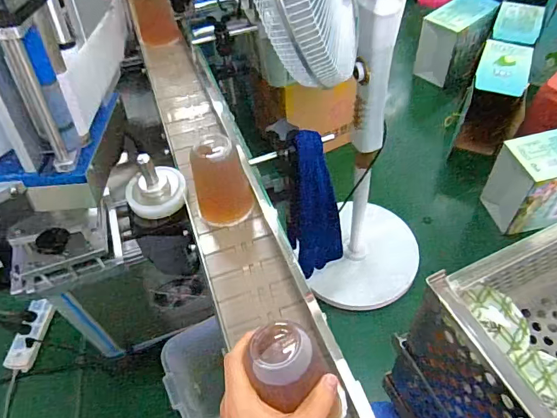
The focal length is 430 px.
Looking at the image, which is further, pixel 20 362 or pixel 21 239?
pixel 20 362

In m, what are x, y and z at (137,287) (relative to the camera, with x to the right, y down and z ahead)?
(-0.385, 0.216, 1.178)

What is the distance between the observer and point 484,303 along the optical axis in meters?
0.455

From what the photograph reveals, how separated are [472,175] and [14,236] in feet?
4.930

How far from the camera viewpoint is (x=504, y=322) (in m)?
0.439

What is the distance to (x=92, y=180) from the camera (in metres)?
0.600

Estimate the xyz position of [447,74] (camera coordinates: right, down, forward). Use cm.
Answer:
(85.1, -67.6, 211.6)

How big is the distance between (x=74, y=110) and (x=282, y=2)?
1.042 feet

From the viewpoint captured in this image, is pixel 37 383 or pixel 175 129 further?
pixel 37 383

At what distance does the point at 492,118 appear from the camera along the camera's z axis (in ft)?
5.622

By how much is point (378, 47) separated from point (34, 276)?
2.654ft

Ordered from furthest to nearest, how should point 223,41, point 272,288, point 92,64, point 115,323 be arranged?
point 115,323 > point 223,41 > point 92,64 > point 272,288

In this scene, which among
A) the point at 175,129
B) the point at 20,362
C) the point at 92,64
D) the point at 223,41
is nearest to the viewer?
the point at 92,64

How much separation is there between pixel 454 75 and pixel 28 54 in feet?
6.783

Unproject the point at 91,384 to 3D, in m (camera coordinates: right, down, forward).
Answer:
(-0.541, 0.507, 1.251)

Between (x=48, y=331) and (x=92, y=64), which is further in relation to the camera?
(x=48, y=331)

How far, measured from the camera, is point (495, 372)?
37.0cm

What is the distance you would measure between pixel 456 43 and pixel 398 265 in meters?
1.207

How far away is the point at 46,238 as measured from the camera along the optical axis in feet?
2.598

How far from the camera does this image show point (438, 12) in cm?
208.7

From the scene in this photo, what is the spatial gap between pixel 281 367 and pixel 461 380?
0.211 m

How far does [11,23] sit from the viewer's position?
45.7 cm

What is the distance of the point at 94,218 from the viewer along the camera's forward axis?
32.82 inches
